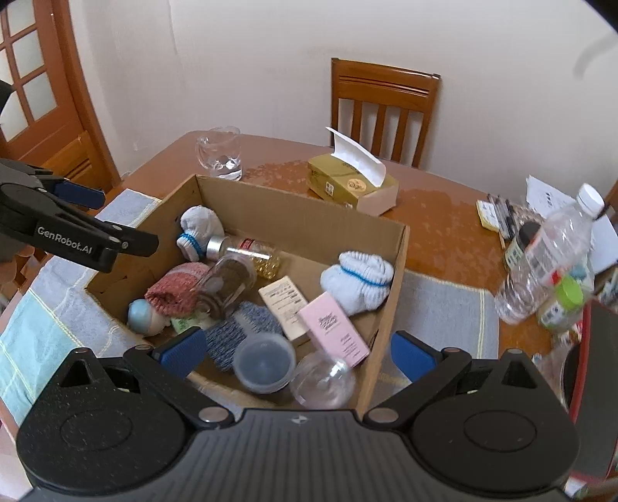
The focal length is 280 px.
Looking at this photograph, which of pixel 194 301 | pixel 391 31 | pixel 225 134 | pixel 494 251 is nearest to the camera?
pixel 194 301

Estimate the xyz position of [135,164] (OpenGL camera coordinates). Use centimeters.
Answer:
(-112.8, 69.5, -166.3)

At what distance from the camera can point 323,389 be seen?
218 millimetres

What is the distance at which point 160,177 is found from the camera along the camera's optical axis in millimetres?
546

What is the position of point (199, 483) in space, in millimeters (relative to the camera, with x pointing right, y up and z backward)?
(-17, -37, -36)

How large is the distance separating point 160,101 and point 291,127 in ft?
2.53

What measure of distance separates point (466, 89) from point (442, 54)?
6.00 inches

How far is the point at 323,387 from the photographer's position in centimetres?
22.1

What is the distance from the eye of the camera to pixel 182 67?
3.408ft

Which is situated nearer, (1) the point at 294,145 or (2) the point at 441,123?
(1) the point at 294,145

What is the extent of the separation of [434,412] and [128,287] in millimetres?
342

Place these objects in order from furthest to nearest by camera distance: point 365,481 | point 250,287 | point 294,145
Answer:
point 294,145 > point 250,287 > point 365,481

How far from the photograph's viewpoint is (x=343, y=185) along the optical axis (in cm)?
41.8

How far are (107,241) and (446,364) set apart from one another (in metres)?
0.14

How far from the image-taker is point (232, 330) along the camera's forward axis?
28.7 centimetres

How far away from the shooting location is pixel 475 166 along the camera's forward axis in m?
0.96

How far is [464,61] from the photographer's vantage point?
2.207ft

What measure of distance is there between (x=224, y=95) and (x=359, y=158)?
99.8 centimetres

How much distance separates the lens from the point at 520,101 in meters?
0.68

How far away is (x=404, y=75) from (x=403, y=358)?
3.338ft

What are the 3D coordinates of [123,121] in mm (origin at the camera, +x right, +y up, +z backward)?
(-1127, 918, -1414)

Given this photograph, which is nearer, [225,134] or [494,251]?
[494,251]
